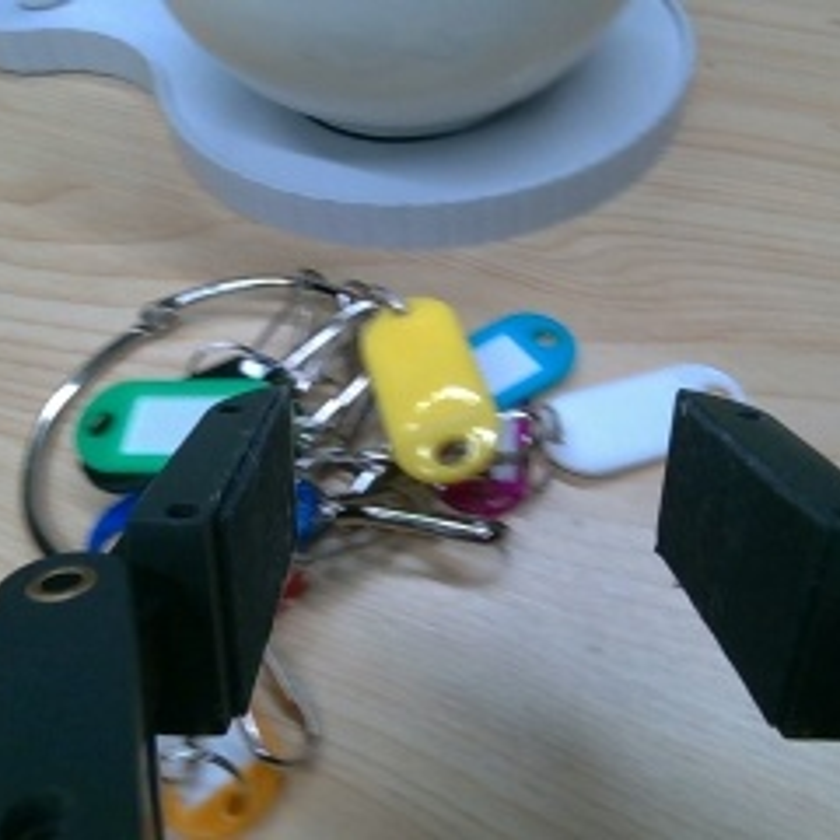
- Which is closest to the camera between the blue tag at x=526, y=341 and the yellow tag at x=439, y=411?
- The yellow tag is nearer the lens.
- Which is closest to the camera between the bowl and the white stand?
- The bowl is nearer the lens.
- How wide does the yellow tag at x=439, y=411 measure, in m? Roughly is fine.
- 0.02 meters
